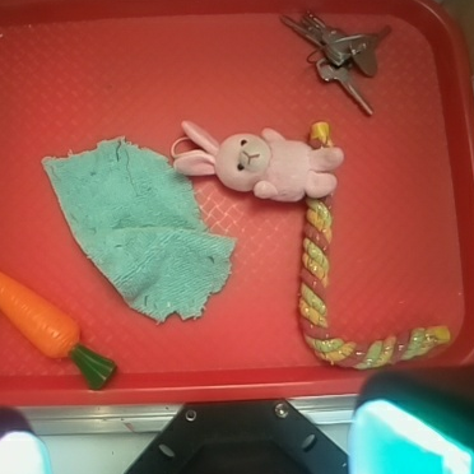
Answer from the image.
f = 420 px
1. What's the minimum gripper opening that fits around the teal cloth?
8.7 cm
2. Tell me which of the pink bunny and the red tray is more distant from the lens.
The red tray
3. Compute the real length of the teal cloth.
14.1 cm
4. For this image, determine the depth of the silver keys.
30.5 cm
